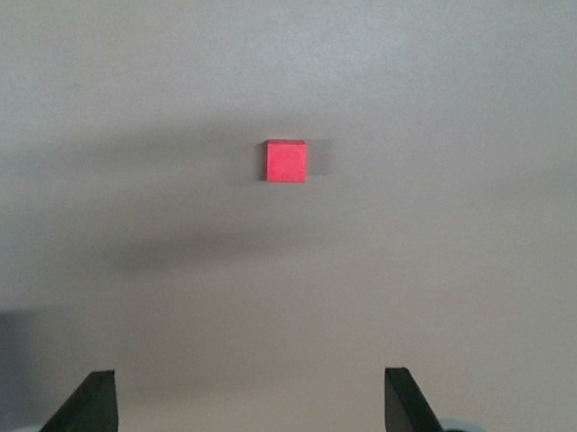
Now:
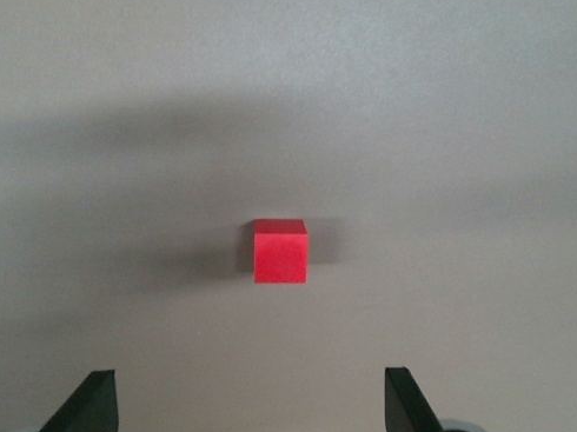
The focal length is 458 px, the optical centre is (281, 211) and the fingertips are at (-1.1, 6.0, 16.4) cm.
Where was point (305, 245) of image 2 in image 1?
[304, 155]
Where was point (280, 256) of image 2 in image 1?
[285, 163]
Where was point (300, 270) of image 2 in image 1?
[301, 172]
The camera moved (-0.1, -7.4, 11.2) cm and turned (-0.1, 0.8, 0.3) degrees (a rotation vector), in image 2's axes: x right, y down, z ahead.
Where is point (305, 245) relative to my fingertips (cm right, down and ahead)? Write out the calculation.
In image 1: (304, 155)
Lens distortion: small
Corrected for the turn = (304, 155) rotated by (0.1, -0.8, -0.3) degrees = (297, 154)
Disparity in y = 154 − 245 = -91 px
Pixels from centre = 154 − 211 = -57 px
Depth = (focal length × move down − pixels from centre × move ahead) ÷ disparity = (458 × (-7.4) − (-57) × 11.2) ÷ (-91) = (-3389.2 − (-638.4)) ÷ (-91) = -2750.8 ÷ (-91) = 30.2 cm
Right of the camera = (x − centre x) × depth ÷ focal length = (305 − 281) × 30.2 ÷ 458 = 1.6 cm
Down from the camera = (y − centre y) × depth ÷ focal length = (245 − 211) × 30.2 ÷ 458 = 2.2 cm
Offset = (right, down, depth) − fingertips = (1.6, 2.2, 30.2) − (-1.1, 6.0, 16.4) = (2.7, -3.8, 13.8) cm
Is that point where the fingertips would close? no
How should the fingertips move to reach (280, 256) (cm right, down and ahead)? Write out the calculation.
In image 1: (285, 163)
Lens distortion: small
Corrected for the turn = (285, 163) rotated by (0.1, -0.8, -0.3) degrees = (278, 162)
Disparity in y = 162 − 256 = -94 px
Pixels from centre = 162 − 211 = -49 px
Depth = (focal length × move down − pixels from centre × move ahead) ÷ disparity = (458 × (-7.4) − (-49) × 11.2) ÷ (-94) = (-3389.2 − (-548.8)) ÷ (-94) = -2840.4 ÷ (-94) = 30.2 cm
Right of the camera = (x − centre x) × depth ÷ focal length = (280 − 281) × 30.2 ÷ 458 = -0.1 cm
Down from the camera = (y − centre y) × depth ÷ focal length = (256 − 211) × 30.2 ÷ 458 = 3.0 cm
Offset = (right, down, depth) − fingertips = (-0.1, 3.0, 30.2) − (-1.1, 6.0, 16.4) = (1.0, -3.0, 13.8) cm
Is that point where the fingertips would close? no
